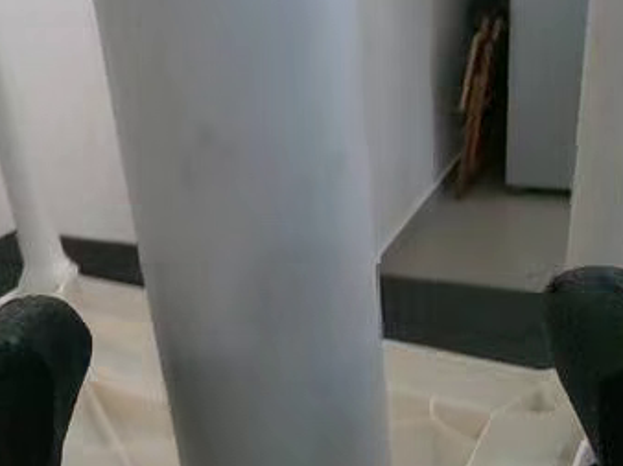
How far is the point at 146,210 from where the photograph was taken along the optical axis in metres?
0.099

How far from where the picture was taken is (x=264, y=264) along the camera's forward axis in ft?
0.289

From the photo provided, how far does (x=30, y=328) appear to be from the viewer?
0.084 m

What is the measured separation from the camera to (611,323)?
8.5cm

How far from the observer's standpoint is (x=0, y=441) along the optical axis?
0.229 ft

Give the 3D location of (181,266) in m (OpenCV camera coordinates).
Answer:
(-0.016, 0.004, 0.095)

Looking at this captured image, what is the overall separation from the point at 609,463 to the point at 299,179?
47 millimetres

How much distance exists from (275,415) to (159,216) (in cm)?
2.9

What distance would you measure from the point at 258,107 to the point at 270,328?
2.6 centimetres

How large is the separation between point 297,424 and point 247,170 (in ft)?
0.102

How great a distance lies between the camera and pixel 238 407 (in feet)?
0.301

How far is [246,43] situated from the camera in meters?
0.087

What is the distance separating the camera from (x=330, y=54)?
89 mm

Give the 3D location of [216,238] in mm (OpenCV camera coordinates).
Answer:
(-12, 1, 92)

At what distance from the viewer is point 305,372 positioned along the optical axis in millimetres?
89

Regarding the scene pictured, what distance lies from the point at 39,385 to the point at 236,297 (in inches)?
0.94

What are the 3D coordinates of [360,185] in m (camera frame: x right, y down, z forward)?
(0.006, -0.006, 0.091)

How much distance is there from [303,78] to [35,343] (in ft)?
0.140
